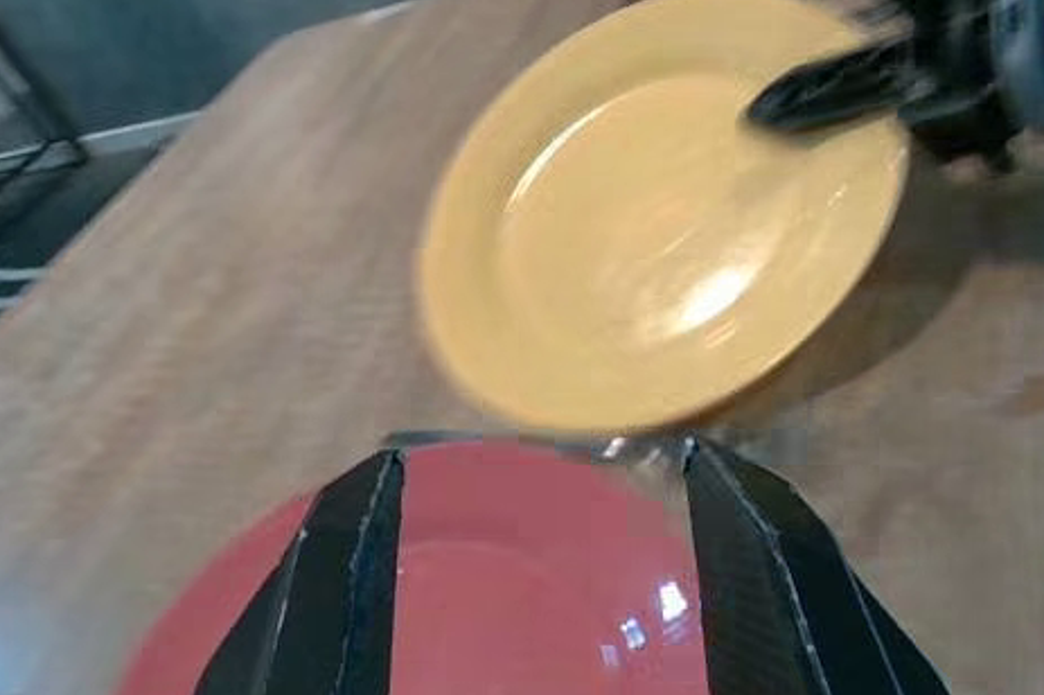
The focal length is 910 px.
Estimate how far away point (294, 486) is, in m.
0.406
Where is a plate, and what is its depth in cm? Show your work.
Location: (634, 249)
Opposite edges: (473, 396), (847, 23)
Size in pixels = sqrt((847 - 473)^2 + (396 - 23)^2) = 528 px
Real size ≈ 21.9 cm
Distance = focal length * real size / size in pixels = 910 * 21.9 / 528 = 37.7 cm
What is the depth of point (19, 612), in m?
0.419
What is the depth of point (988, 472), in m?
0.285
